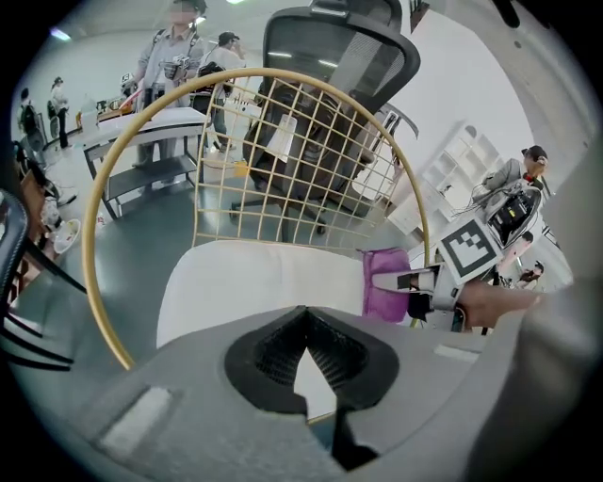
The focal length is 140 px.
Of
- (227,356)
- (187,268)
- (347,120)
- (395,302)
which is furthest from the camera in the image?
(347,120)

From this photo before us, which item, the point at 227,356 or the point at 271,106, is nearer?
the point at 227,356

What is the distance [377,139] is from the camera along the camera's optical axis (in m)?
0.953

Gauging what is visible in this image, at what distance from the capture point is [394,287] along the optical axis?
0.183m

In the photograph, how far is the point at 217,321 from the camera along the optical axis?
145mm

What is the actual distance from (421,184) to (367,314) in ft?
6.972

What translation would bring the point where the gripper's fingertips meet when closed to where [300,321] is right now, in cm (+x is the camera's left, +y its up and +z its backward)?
(1.0, -0.6, 1.8)

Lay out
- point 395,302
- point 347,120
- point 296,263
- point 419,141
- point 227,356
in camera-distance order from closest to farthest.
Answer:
point 227,356 → point 395,302 → point 296,263 → point 347,120 → point 419,141

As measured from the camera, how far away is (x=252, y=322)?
0.248 ft

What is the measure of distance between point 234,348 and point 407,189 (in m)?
2.671

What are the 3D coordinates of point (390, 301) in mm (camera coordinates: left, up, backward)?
(-144, -105, -201)

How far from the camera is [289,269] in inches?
10.22

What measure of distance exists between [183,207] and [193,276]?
33.29 inches

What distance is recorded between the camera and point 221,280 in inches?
7.12

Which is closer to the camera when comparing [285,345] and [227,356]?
[227,356]

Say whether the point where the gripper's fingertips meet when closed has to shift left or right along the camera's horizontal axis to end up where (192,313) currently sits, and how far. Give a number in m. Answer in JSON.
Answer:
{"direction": "left", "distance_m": 0.138}

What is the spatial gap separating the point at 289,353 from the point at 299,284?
0.556 ft

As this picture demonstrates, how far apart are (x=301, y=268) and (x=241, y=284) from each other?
4.65 inches

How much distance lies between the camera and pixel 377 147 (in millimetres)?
993

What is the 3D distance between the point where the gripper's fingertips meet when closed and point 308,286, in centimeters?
14.8

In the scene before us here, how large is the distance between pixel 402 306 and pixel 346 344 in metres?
0.198

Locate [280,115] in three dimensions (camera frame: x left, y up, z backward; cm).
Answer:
(7.7, 41.9, -39.4)

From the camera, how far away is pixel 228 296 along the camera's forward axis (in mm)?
174

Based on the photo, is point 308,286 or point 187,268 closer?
point 187,268

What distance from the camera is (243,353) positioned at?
4.6 cm

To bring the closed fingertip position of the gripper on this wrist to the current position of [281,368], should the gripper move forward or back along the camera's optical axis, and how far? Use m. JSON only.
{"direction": "back", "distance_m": 0.041}

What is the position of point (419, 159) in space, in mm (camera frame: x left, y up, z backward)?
(-1749, 1177, -1613)
